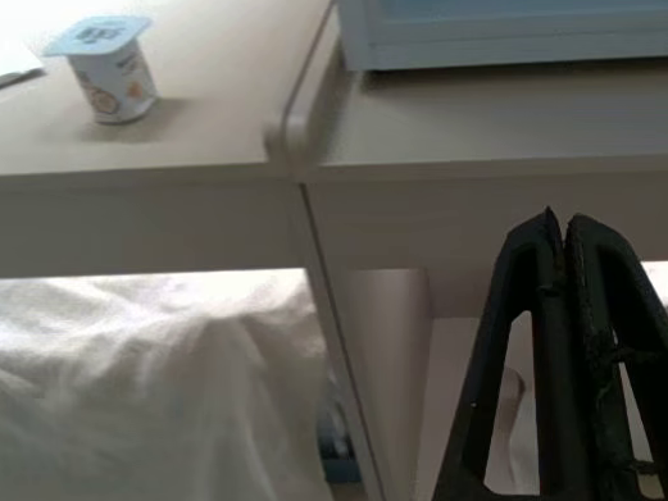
**Question:** How far away from the viewer does pixel (7, 10) sit? [millimeters] Digits only.
**Answer:** 891

**Question:** does pixel (614, 83) sit further than 320 mm away from the lens
Answer yes or no.
**Answer:** Yes.

**Question:** How far does the camera sit from pixel (285, 96)? [millimeters] Digits only.
**Answer:** 604

**Question:** What depth does the camera see pixel (230, 191) at? [millimeters] Digits only.
**Answer:** 619

**Question:** What's the z-distance of pixel (530, 164) from the camera? [millimeters] Digits only.
**Answer:** 550

**Question:** Length of the straight line joining pixel (614, 83) and pixel (230, 191)? [millimeters] Digits only.
**Answer:** 291

**Question:** Let me know the depth of pixel (96, 456). [millimeters] Digits only.
**Answer:** 973

**Question:** I want to know how far pixel (250, 217) is from the camera. [millimeters] Digits only.
**Answer:** 632

